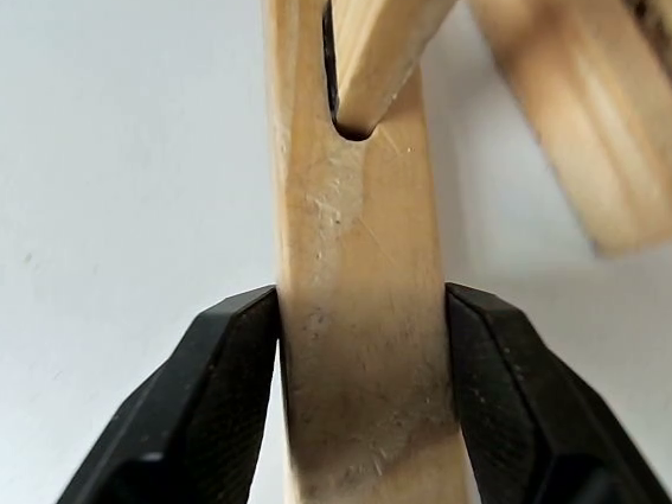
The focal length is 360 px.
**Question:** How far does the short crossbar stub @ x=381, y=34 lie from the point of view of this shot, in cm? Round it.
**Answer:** It's 6 cm away.

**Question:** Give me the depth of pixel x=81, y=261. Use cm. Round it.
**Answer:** Its depth is about 12 cm.

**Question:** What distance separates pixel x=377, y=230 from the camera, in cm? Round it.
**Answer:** Somewhere near 9 cm.

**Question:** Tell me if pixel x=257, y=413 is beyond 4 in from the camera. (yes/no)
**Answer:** no

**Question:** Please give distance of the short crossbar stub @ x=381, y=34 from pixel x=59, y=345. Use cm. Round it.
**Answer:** approx 12 cm

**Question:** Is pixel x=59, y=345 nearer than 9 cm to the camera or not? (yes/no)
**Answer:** no

